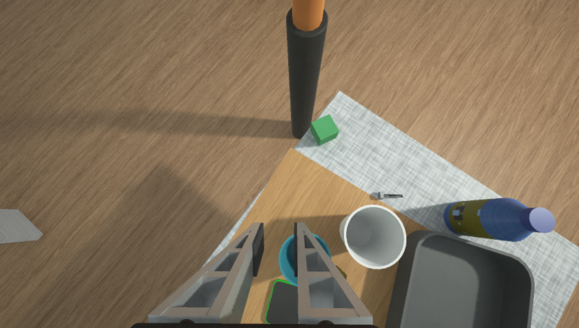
The z-distance from the camera to the cup at pixel (373,236) is 41 cm.
Relative to my fingers, the cup at pixel (373,236) is on my right.
The forward distance from the fingertips along the tool axis to the surface at (442,189) is 30 cm.
To line the gripper up with the surface at (295,307), it needs to move 1 cm right.
For the fingertips to be even with the bolt, the arm must advance 29 cm.
From the fingertips, the distance to the bottle comes to 34 cm.
From the hand's current position, the cube is to the right.
Distance from the fingertips to the surface at (459,316): 44 cm.
